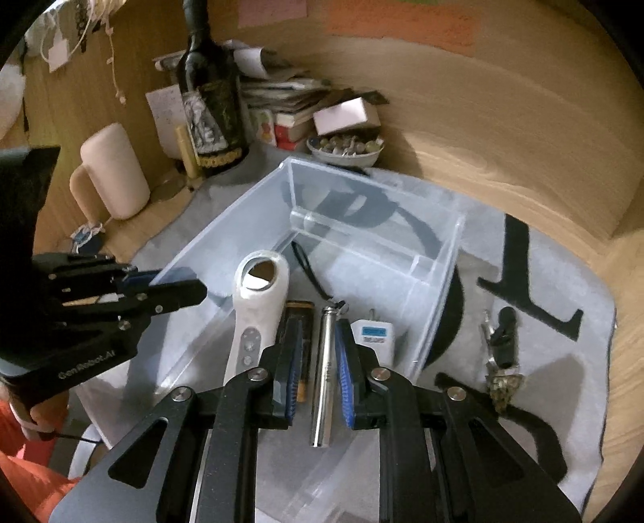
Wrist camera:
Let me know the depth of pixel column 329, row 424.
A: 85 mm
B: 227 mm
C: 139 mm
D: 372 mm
C
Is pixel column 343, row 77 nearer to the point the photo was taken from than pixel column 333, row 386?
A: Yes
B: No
B
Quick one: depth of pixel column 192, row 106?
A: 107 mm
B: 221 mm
B
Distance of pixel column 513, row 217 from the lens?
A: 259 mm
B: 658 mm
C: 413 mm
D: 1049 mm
A
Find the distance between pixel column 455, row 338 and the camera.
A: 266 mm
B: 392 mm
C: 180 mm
C
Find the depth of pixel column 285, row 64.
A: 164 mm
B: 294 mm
B
